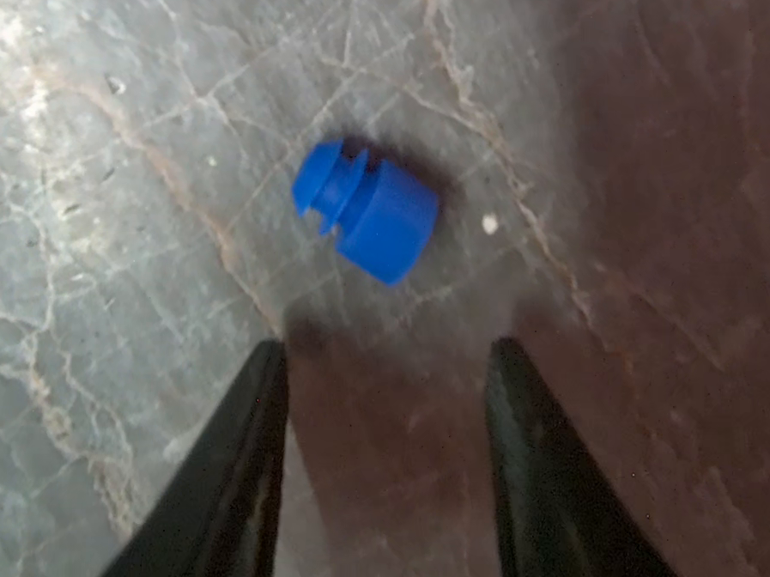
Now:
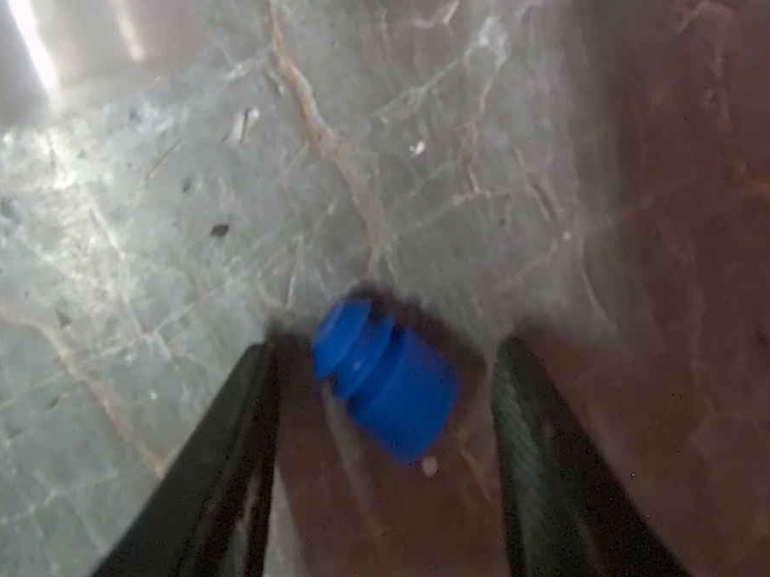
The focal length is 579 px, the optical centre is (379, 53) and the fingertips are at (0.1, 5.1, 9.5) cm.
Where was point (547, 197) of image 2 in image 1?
out of view
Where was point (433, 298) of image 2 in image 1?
[490, 53]
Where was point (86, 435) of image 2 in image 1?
[145, 206]
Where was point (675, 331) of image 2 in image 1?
[725, 78]
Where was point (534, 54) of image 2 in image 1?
out of view
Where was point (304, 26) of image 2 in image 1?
out of view
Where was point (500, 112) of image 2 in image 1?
out of view
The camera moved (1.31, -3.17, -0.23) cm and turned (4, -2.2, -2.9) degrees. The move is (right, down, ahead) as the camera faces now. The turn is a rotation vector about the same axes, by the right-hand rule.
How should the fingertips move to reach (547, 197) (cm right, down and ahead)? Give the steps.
Match in image 1: out of view, so can't triangulate
Depth by eye: about 10.0 cm
Right of the camera: about 2.9 cm
Down from the camera: about 2.3 cm
From the fingertips = (right, down, depth) - fingertips = (2.9, 2.3, 10.0) - (0.1, 5.1, 9.5) = (2.8, -2.8, 0.5) cm
Is that point where the fingertips would close? no
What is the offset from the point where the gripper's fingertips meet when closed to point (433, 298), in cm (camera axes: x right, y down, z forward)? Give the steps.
Match in image 1: (490, 53)
Lens distortion: small
Corrected for the turn = (490, 53) rotated by (-4, 2.2, 2.9) degrees = (512, 100)
Shift in y = 100 - 298 = -198 px
Pixels from centre = 100 - 53 = 47 px
Depth = (focal length * move down - pixels from centre * move ahead) / shift = (579 * (-3.17) - 47 * (-0.23)) / (-198) = (-1835.43 - (-10.81)) / (-198) = -1824.62 / (-198) = 9.2 cm
Right of the camera: about 0.9 cm
Down from the camera: about 3.6 cm
From the fingertips = (right, down, depth) - fingertips = (0.9, 3.6, 9.2) - (0.1, 5.1, 9.5) = (0.8, -1.5, -0.3) cm
Is that point where the fingertips would close? maybe
